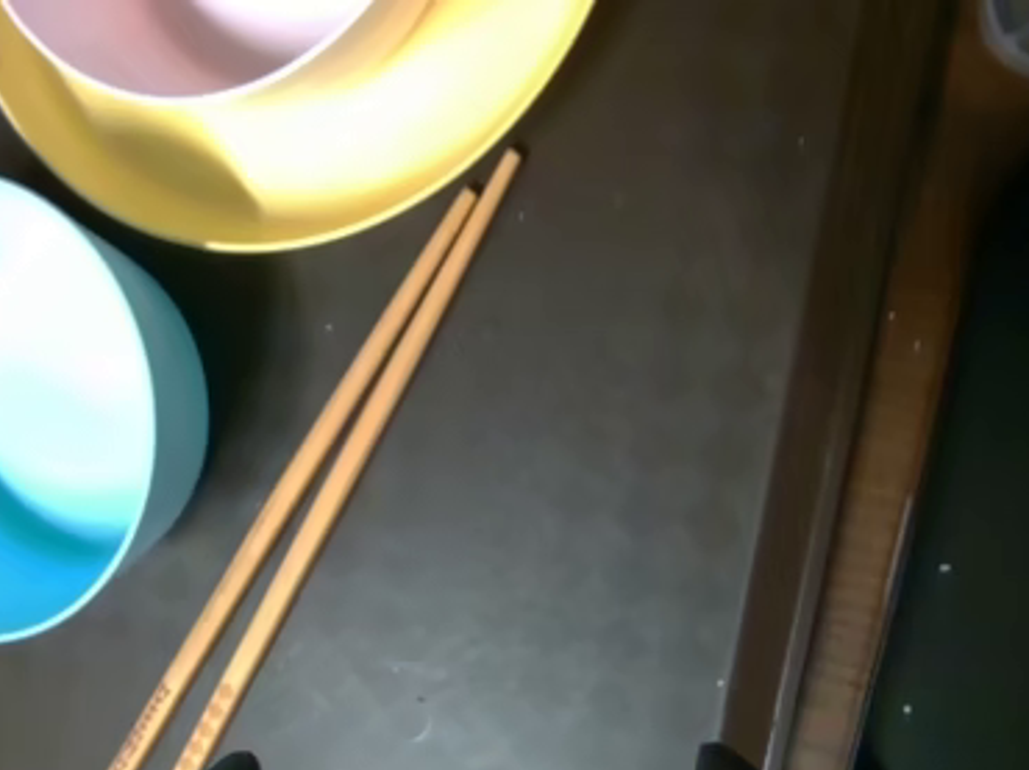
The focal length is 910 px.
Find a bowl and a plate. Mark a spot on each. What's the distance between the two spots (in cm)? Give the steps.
Bowl: pixel (165, 51), depth ~ 23.7 cm
Plate: pixel (268, 170), depth ~ 24.7 cm
Difference in the image plane ~ 3.8 cm
Depth difference = 24.7 - 23.7 = 1.0 cm
Distance = sqrt(difference in the image plane**2 + depth difference**2) = sqrt(3.8**2 + 1.0**2) = 3.9 cm
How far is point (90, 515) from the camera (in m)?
0.277
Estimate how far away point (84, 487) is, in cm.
27.6
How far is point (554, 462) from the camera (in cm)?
23.8
